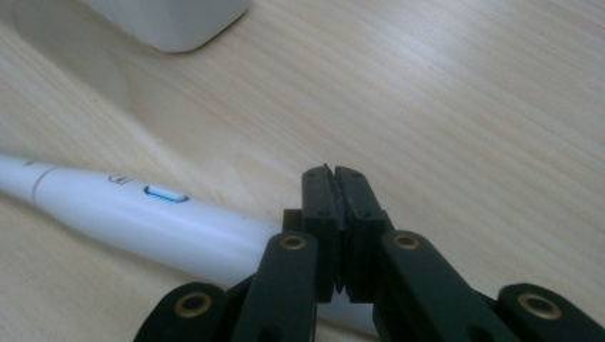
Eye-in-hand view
The photo places the point at <381, 138> at a depth of 15.4 cm.
The point at <126, 124> is at a depth of 14.4 cm.
From the lens, the point at <343, 185> is about 9.3 cm away.
